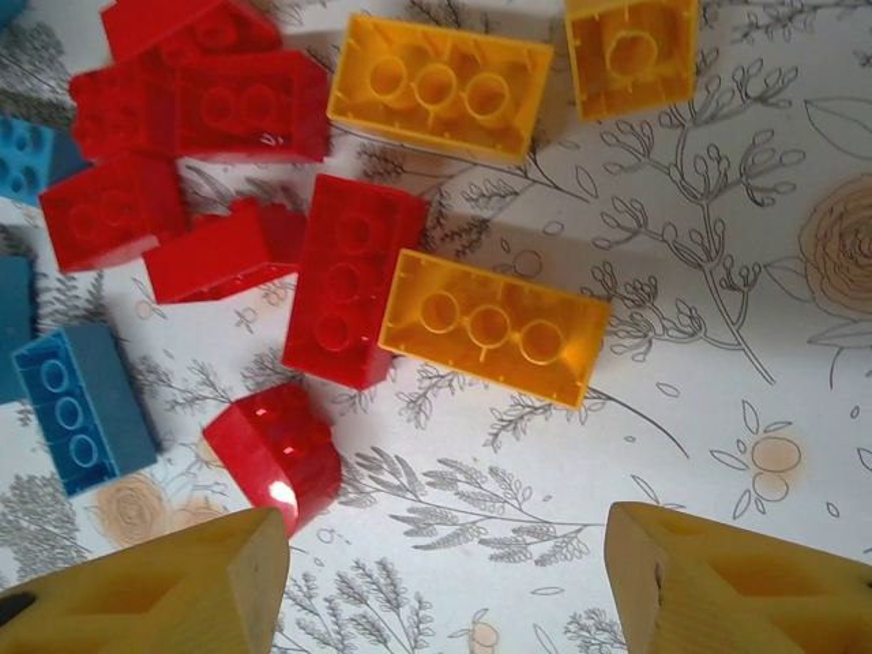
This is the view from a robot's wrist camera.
- A lid slides in horizontally and hides the blue brick near 71,368 only after hiding the red lego near 361,224. From which side of the image does it enter: right or left?
= right
- If a card slides sideways across the lens and the red lego near 361,224 is still visible after the blue brick near 71,368 is hidden, which side did the card come from, left or right?
= left
